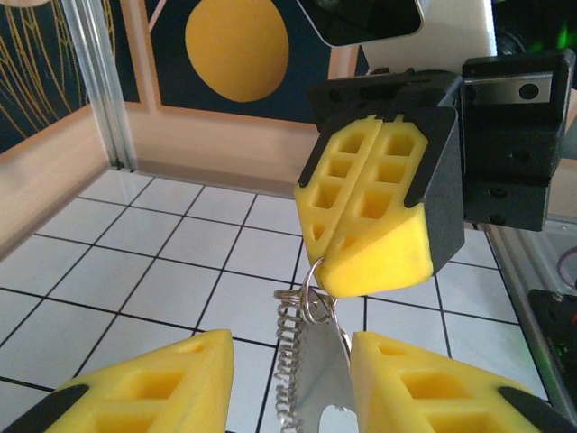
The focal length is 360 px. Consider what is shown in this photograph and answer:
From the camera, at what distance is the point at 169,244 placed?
20.98 inches

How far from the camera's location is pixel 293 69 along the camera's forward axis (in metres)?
0.593

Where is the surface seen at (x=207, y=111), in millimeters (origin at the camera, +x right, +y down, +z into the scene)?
(-148, -201, 667)

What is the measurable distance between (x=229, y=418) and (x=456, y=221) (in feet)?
1.028

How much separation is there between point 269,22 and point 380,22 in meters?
0.497

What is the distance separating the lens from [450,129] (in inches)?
4.52

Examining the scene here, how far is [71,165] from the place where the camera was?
24.81 inches

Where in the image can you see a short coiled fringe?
(287, 362)

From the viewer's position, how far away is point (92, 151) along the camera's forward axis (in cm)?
67.9

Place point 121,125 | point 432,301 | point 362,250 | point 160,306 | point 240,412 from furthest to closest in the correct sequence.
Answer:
point 121,125
point 432,301
point 160,306
point 240,412
point 362,250

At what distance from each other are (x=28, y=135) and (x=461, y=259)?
0.686 metres

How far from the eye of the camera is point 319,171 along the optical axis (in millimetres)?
135

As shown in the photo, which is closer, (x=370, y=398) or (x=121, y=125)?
(x=370, y=398)

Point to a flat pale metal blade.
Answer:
(319, 392)

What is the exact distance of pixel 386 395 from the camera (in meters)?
0.064

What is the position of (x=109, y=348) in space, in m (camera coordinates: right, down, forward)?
(-0.199, 0.146, 0.397)

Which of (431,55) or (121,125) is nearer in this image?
(431,55)

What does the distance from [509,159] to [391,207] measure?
63 mm

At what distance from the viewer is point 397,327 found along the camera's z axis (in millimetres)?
442

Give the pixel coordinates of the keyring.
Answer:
(310, 301)
